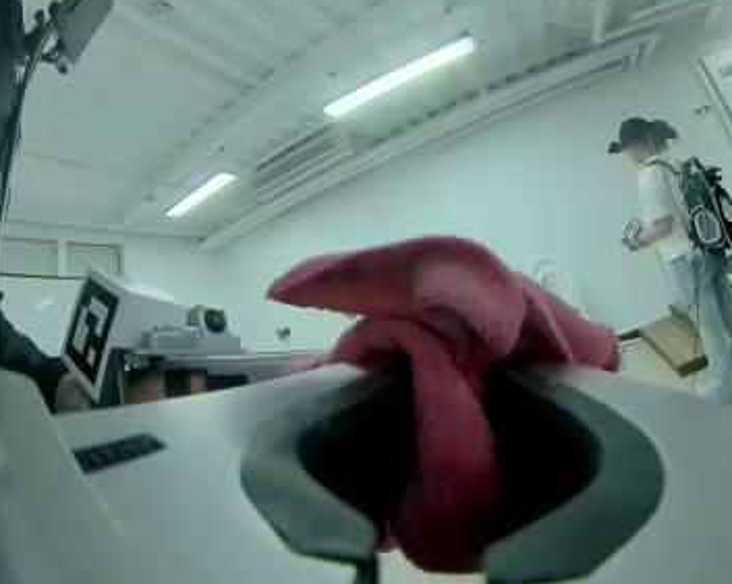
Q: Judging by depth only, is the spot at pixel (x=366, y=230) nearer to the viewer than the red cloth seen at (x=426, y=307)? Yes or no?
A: no
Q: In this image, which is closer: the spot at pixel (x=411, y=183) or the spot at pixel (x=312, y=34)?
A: spot at pixel (x=312, y=34)
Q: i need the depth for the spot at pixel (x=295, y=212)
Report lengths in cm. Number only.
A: 403
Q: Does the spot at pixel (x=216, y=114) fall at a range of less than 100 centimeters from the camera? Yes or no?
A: no
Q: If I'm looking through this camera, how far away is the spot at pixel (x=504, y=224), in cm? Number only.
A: 275
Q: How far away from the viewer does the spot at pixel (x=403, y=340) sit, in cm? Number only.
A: 10
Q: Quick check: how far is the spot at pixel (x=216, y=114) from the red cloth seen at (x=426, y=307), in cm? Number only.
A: 301
